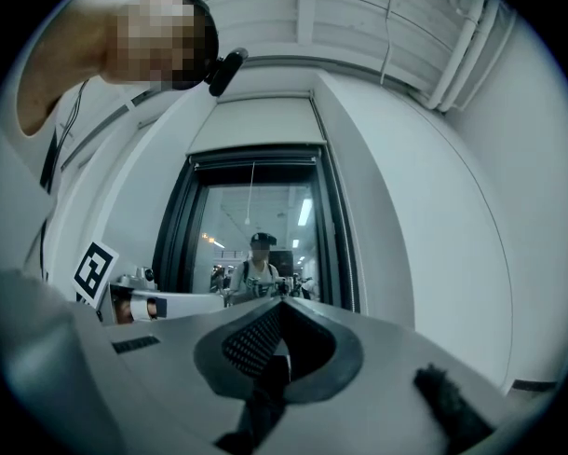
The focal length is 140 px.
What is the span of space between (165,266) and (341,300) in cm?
67.7

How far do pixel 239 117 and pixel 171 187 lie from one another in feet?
1.843

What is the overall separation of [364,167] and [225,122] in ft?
2.616

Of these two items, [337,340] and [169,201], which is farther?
[169,201]

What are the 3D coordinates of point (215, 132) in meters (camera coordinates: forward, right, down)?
(0.645, -0.378, -0.520)

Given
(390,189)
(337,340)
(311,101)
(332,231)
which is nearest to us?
(337,340)

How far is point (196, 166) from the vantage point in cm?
62.7

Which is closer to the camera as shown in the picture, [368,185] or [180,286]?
[368,185]

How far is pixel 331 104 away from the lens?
519 mm

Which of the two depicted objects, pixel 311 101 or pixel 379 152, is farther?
pixel 311 101

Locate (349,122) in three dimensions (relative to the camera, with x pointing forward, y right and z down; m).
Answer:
(0.399, 0.230, -0.368)

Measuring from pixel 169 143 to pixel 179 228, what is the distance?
39.5cm

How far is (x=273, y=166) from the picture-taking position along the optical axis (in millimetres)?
639

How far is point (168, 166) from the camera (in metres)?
0.489

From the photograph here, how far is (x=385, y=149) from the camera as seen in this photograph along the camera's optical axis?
1.071 ft

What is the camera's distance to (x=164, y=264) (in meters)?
0.458

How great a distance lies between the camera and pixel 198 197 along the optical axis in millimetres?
695

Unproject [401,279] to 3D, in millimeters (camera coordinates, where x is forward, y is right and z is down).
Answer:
(225, 236, 104)

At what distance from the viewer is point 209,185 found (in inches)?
28.41

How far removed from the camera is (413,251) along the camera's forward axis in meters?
0.219

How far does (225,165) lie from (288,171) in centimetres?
30.8

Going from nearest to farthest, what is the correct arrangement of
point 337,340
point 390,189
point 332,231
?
point 337,340 < point 390,189 < point 332,231

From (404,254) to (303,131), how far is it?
700 mm
